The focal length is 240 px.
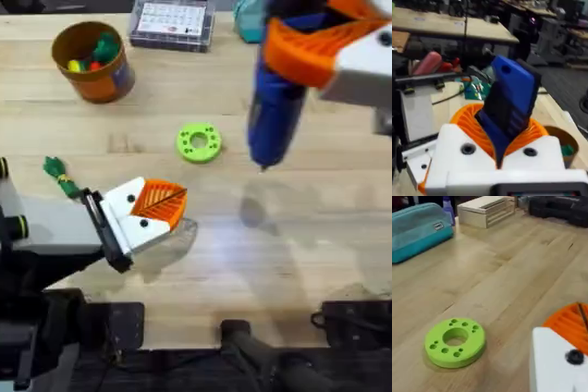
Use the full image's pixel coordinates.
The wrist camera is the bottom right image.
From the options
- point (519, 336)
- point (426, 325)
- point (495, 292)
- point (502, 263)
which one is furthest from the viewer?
point (502, 263)

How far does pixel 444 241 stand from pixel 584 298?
16.54 inches

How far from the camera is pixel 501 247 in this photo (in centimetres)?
66.3

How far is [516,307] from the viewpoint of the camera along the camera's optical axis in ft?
1.48

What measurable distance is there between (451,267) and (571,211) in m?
0.48

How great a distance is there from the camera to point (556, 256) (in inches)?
24.24

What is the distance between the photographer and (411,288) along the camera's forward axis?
511mm

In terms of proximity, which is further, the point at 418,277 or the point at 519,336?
the point at 418,277

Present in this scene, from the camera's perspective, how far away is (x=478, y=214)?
759mm

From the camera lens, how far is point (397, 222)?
1.927 feet

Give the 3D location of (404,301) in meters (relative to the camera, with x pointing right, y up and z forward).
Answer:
(-0.161, -0.015, 0.475)

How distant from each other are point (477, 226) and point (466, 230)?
45mm

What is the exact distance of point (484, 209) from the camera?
743 mm

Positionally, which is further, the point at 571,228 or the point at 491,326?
the point at 571,228

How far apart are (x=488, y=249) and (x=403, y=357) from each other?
1.229ft

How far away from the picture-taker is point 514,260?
599mm

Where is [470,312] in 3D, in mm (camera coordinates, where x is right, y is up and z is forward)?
(-35, -35, 440)
